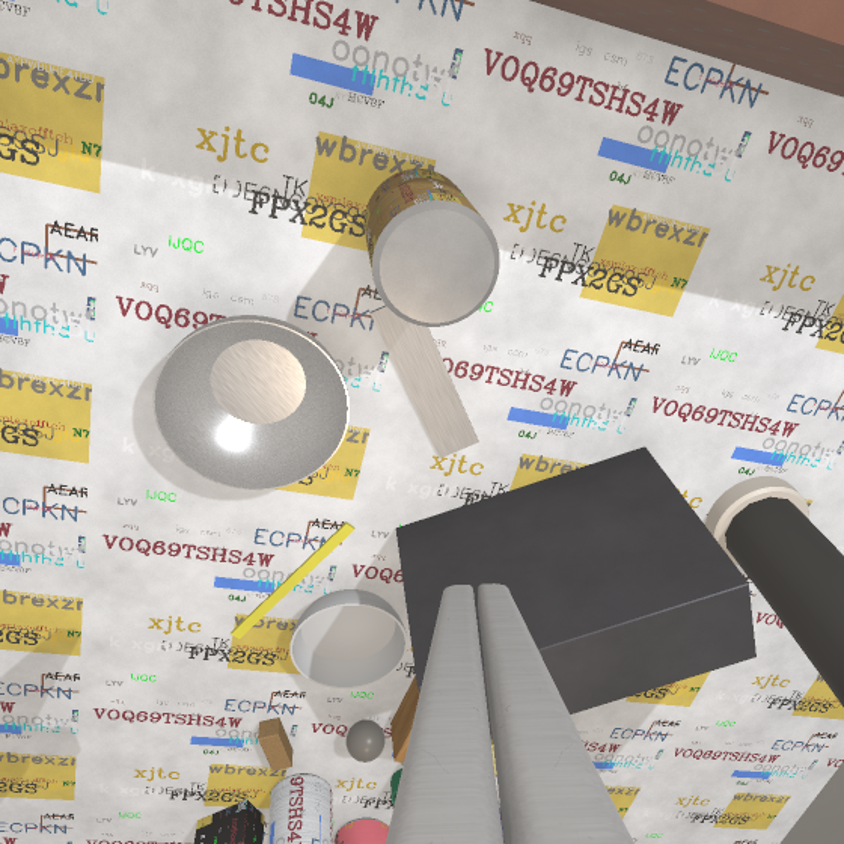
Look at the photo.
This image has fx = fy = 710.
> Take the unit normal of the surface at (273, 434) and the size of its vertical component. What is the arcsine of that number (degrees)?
56°
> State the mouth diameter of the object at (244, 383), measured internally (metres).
0.133 m
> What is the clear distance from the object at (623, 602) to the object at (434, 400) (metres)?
0.056 m
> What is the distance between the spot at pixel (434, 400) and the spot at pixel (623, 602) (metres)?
0.206 m
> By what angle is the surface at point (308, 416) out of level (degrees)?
36°
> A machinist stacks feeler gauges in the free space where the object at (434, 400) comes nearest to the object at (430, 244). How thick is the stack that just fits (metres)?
0.014 m
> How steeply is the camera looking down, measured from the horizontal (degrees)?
60°
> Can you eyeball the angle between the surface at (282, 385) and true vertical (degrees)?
90°
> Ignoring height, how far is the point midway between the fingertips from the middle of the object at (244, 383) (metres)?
0.158 m
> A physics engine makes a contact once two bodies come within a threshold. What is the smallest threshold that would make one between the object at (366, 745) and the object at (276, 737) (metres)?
0.060 m
